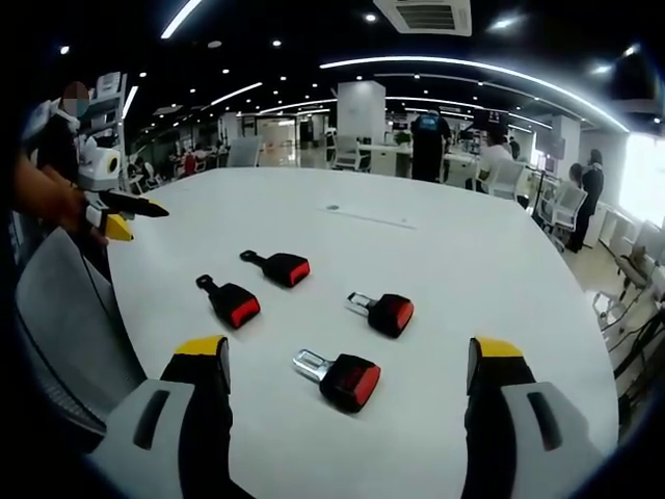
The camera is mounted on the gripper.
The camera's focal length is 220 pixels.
Input: Guess how far the surface at (x=174, y=200) is from the lens.
[a] 0.50 m
[b] 2.92 m
[c] 1.62 m
[d] 0.90 m
Output: d
Input: What distance is the surface at (x=505, y=326) from the camera at?
[a] 1.18 m
[b] 0.25 m
[c] 0.54 m
[d] 0.11 m
Output: b
Input: Find the depth of the surface at (x=374, y=121).
[a] 4.40 m
[b] 2.91 m
Output: a
Input: Do you think the surface at (x=369, y=324) or the surface at (x=248, y=124) is closer to the camera?
[a] the surface at (x=248, y=124)
[b] the surface at (x=369, y=324)
Output: b
